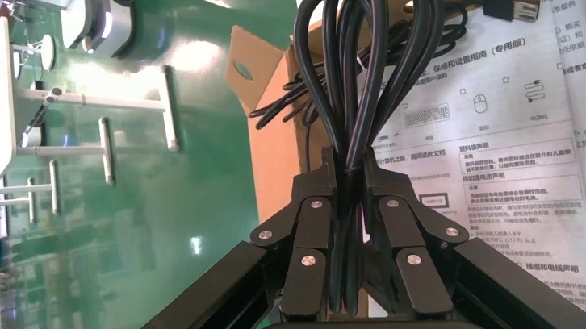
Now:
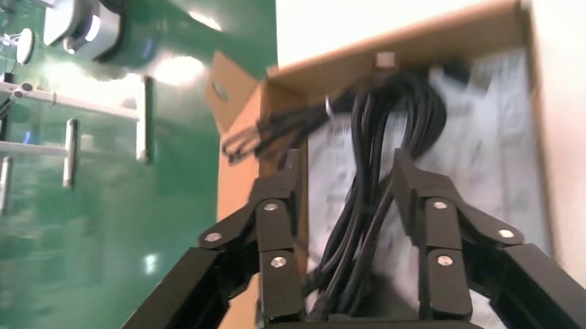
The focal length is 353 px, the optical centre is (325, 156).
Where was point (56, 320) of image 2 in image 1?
[121, 304]
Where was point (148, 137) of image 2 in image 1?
[176, 126]
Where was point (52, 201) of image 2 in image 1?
[99, 197]
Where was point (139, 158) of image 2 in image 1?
[170, 147]
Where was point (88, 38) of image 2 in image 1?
[104, 35]
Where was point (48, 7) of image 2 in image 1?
[61, 10]
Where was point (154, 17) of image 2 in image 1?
[163, 4]
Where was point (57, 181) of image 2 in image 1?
[100, 178]
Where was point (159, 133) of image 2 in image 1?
[186, 121]
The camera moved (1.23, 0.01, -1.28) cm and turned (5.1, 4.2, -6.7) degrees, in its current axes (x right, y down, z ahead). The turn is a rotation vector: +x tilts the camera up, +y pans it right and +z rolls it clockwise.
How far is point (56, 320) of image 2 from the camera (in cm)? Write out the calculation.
In image 1: (121, 304)
Lens distortion: small
With the camera's turn undone = (121, 304) rotated by (-5.1, -4.2, 6.7) degrees = (56, 322)
Disparity in y = 322 - 320 = 2 px, too small to triangulate
Estimated depth ≈ 195.5 cm
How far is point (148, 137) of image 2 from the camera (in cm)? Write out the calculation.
In image 1: (176, 126)
Lens distortion: small
With the camera's turn undone = (176, 126) rotated by (-5.1, -4.2, 6.7) degrees = (148, 138)
Disparity in y = 138 - 137 = 1 px, too small to triangulate
Estimated depth ≈ 177.0 cm
